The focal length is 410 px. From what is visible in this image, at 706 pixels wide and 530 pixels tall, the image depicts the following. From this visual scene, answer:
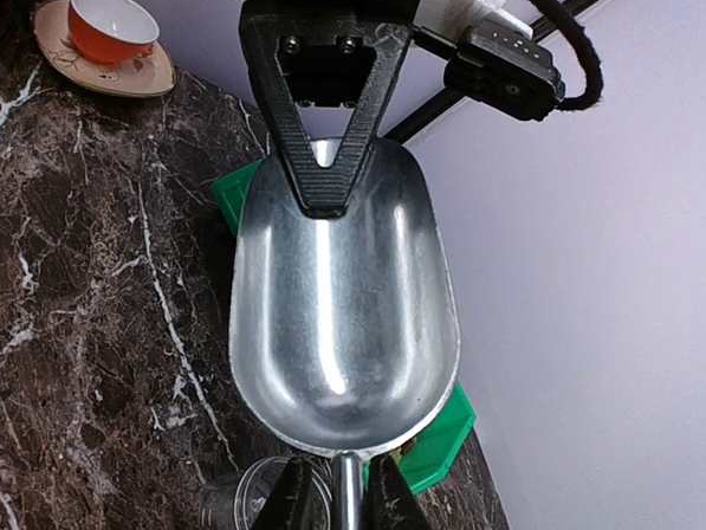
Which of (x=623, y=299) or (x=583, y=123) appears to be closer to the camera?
(x=623, y=299)

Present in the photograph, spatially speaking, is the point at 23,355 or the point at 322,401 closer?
the point at 322,401

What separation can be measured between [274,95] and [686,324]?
0.656 meters

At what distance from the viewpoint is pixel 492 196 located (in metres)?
0.720

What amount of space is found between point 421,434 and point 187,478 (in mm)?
313

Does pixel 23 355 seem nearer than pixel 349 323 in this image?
No

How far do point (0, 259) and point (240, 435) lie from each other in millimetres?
227

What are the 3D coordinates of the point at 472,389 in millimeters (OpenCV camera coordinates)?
(211, 218, 670)

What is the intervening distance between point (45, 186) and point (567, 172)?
0.740 meters

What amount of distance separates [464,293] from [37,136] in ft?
2.224

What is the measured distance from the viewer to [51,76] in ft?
1.009

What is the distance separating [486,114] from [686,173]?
40.7cm

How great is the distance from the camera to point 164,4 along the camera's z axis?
452 millimetres

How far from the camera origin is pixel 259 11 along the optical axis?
130mm

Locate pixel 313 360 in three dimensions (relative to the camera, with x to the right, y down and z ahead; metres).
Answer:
(-0.012, 0.029, 0.123)

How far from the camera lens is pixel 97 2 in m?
0.336

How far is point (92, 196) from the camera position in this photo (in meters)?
0.296

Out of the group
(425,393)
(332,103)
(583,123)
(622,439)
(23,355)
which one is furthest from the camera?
(583,123)

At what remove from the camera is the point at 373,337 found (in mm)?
124

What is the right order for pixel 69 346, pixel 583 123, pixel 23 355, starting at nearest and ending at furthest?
pixel 23 355
pixel 69 346
pixel 583 123

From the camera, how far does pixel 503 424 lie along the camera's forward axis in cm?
62.2

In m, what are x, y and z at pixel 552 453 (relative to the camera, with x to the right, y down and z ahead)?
(0.329, 0.306, 0.560)

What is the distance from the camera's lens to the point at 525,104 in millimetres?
166
